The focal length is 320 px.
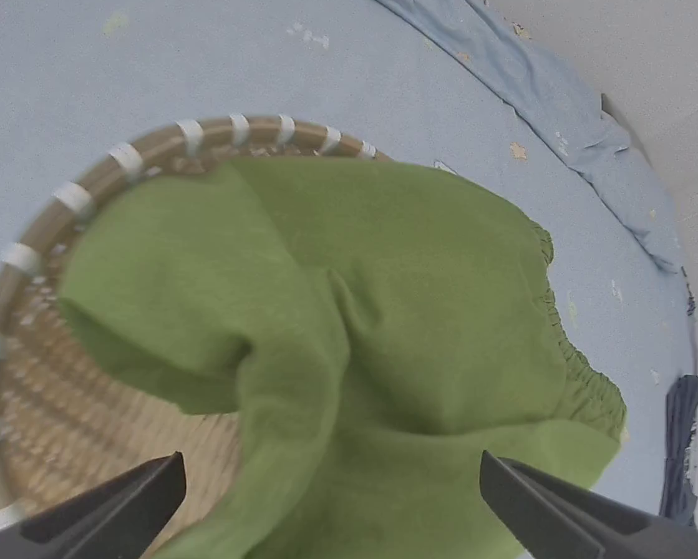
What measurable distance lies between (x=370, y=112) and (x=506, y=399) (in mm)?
290

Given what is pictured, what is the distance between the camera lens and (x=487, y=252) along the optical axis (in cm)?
15.3

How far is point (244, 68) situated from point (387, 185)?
21.5cm

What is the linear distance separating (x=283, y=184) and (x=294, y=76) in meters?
0.208

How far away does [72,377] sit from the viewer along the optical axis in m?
0.110

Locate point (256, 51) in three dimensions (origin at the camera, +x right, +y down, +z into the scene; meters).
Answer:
(-0.088, -0.226, 0.275)

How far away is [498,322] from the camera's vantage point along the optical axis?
146 millimetres

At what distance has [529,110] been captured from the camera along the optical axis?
0.492m

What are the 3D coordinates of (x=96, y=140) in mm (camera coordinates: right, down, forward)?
(-178, -103, 183)

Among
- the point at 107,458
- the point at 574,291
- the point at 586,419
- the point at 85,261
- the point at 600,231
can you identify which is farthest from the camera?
the point at 600,231

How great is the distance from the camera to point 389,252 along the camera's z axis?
14.5 centimetres

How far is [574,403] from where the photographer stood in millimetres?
154

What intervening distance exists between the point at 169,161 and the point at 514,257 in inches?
6.73

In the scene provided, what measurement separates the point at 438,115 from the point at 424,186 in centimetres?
26.9

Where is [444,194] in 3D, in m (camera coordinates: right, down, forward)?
(0.048, -0.043, 0.159)

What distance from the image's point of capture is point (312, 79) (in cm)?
29.3

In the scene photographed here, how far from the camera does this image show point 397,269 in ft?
0.468

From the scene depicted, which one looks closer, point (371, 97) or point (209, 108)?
point (209, 108)

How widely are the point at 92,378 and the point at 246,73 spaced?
27.3cm

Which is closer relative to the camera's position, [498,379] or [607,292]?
[498,379]

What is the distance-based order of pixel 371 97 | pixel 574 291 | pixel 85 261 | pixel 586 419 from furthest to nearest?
pixel 574 291, pixel 371 97, pixel 586 419, pixel 85 261

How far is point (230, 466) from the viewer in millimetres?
154
